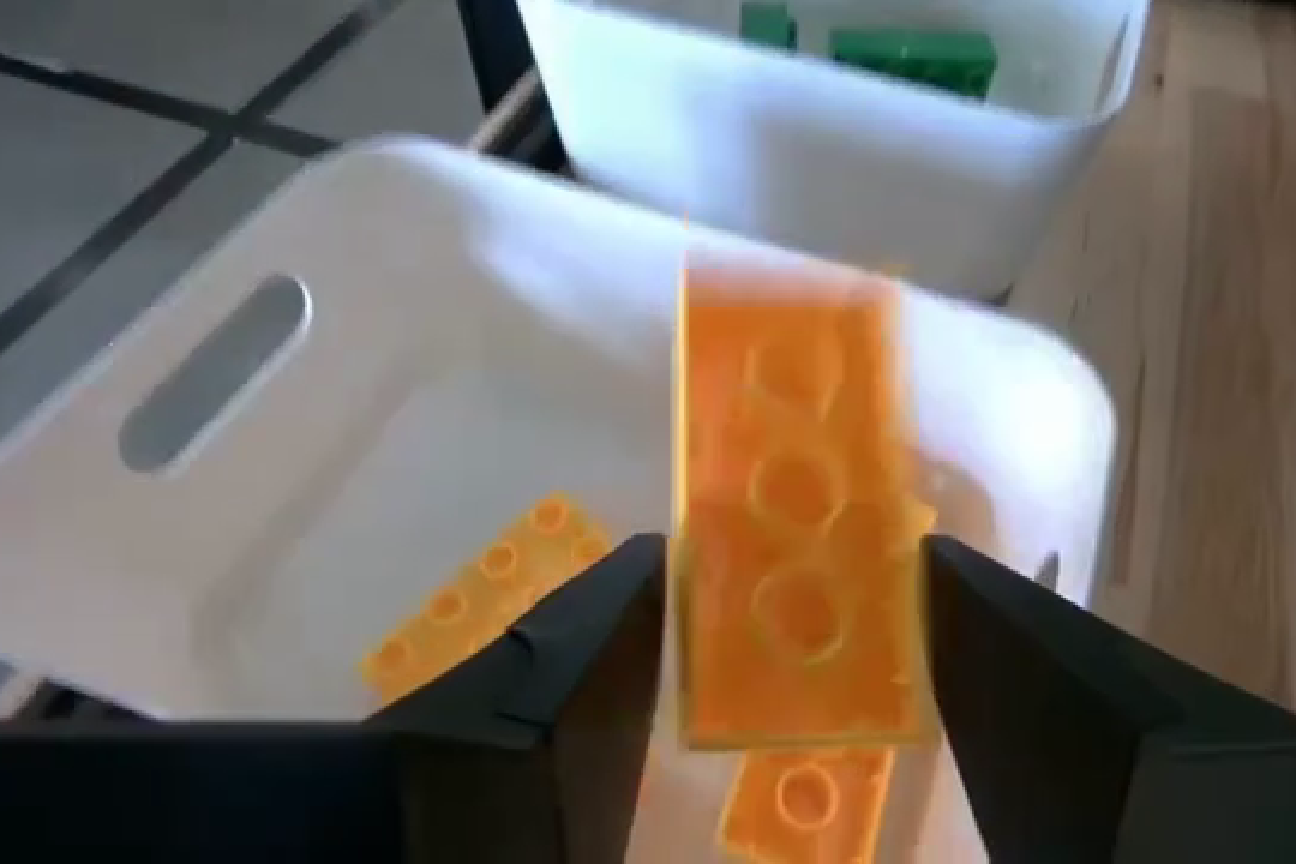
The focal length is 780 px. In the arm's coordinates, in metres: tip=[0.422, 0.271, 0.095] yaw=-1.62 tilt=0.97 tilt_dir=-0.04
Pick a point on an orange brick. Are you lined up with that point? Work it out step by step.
Orange brick: at (795, 541)
Spot straight below the gripper: (804, 575)
Error right in the picture: about -0.002 m
Error up in the picture: about 0.001 m
Picture right, in the arm's axes = (cos(yaw), sin(yaw)) = (cos(-1.62), sin(-1.62)) = (-0.049, -0.999)
Picture up, in the arm's axes = (-sin(yaw), cos(yaw)) = (0.999, -0.049)
Move = error right * picture right + error up * picture up = -0.002 * (-0.049, -0.999) + 0.001 * (0.999, -0.049) = (0.001, 0.002) m
Target = tip + move = (0.422, 0.271) + (0.001, 0.002) = (0.423, 0.273) m
Distance to move = sqrt(0.001^2 + 0.002^2) = 0.002 m
Lined up (within 0.02 m)? 0.002 < 0.02, so yes
